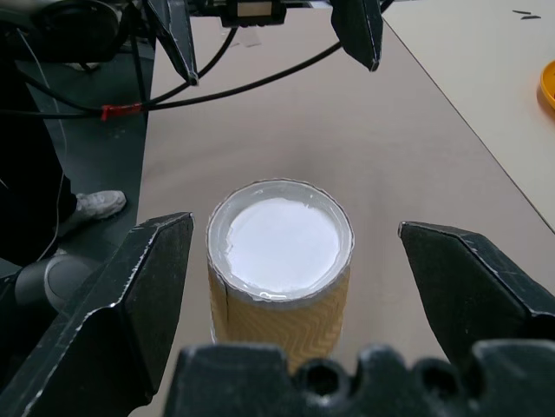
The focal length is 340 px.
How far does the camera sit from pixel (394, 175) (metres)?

0.358 meters

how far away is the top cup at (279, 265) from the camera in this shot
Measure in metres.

0.115 meters

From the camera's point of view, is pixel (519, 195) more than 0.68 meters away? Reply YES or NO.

NO

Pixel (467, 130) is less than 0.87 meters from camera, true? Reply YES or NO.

YES

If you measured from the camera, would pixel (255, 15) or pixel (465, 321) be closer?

Pixel (465, 321)

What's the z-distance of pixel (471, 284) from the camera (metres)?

0.070 meters

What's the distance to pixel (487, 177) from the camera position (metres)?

0.359 meters

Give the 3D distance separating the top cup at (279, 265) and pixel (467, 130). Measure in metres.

0.388 meters

